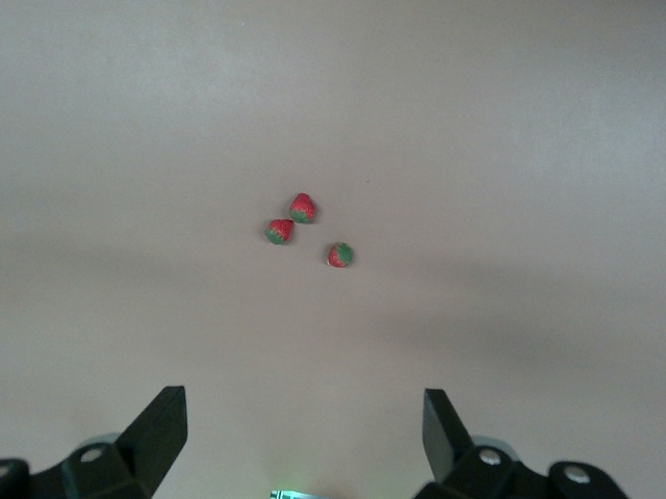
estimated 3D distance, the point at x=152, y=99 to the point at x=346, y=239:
0.31 m
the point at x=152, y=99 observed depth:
0.51 m
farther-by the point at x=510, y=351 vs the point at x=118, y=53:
0.08 m
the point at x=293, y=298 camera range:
0.57 m
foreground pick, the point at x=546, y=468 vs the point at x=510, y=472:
the point at x=510, y=472
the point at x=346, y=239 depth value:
0.55 m
